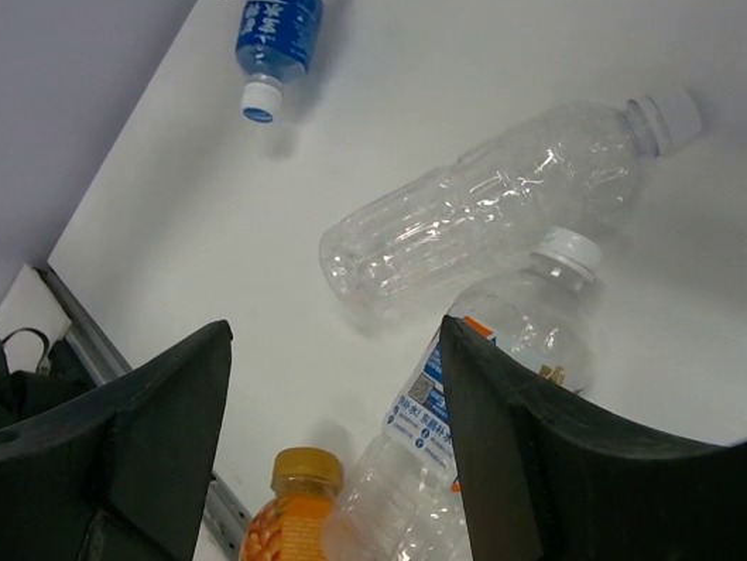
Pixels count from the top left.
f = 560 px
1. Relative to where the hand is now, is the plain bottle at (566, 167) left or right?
Right
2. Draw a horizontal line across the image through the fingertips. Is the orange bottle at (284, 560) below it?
Yes
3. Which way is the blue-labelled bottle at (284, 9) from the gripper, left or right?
Left
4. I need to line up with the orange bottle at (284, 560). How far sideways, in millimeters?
30 millimeters left
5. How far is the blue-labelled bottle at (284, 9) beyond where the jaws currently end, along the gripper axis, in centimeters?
Roughly 35.4 centimeters
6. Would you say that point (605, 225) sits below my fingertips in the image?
No
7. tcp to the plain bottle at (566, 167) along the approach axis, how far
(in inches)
Roughly 5.3 inches
